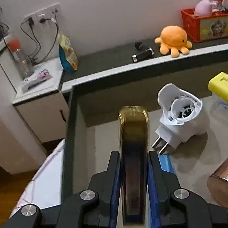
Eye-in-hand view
<question>The red crate located at (209, 24) is how far from the camera?
[1] 995 millimeters
[2] 548 millimeters</question>
<answer>1</answer>
<question>Of the narrow gold-and-dark case located at (133, 139) and the grey-lined tray located at (79, 121), which has the smaller depth?
[1] the narrow gold-and-dark case
[2] the grey-lined tray</question>
<answer>1</answer>
<question>How broad is the narrow gold-and-dark case located at (133, 139), in millimeters? Roughly is fine.</question>
<answer>14 millimeters</answer>
